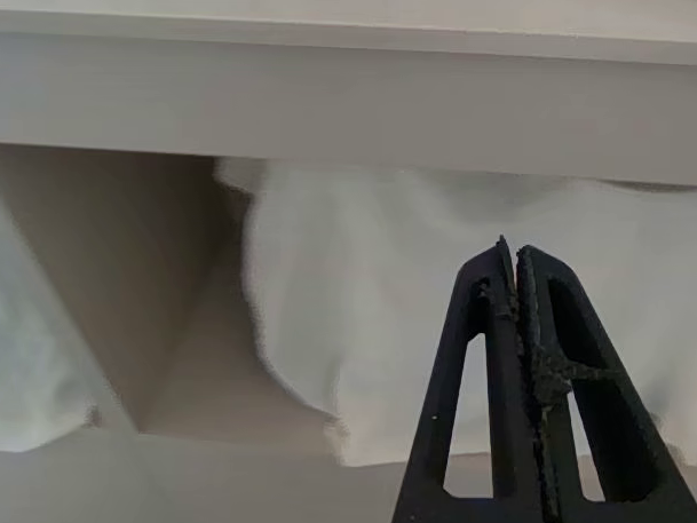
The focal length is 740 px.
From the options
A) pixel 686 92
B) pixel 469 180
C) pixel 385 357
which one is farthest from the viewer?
pixel 385 357

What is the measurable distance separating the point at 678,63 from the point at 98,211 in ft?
1.751

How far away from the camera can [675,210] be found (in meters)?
0.581

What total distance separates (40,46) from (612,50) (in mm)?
333

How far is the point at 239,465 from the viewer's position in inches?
33.21

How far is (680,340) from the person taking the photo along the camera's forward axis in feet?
2.189

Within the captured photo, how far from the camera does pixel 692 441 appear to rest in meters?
0.701

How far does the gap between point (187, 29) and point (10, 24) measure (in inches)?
4.16

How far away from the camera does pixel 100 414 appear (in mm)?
853

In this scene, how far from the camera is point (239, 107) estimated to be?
483 millimetres

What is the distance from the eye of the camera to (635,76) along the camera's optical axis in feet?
1.341

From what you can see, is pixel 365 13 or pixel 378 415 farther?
pixel 378 415

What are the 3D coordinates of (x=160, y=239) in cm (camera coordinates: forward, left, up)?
(85.5, 20.0, 2.2)

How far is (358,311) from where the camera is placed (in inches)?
29.10

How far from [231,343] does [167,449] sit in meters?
0.137

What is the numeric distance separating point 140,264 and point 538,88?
0.518 metres

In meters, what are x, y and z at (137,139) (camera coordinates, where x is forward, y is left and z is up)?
(0.523, 0.135, 0.079)

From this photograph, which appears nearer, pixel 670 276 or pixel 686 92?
pixel 686 92

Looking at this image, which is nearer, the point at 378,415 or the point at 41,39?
the point at 41,39

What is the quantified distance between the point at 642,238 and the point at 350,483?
0.426 meters

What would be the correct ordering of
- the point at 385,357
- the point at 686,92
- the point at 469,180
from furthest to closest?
the point at 385,357, the point at 469,180, the point at 686,92

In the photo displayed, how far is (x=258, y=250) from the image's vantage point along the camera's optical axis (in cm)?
72.2

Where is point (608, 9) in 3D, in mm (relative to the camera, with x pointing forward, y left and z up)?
(414, -146, 141)
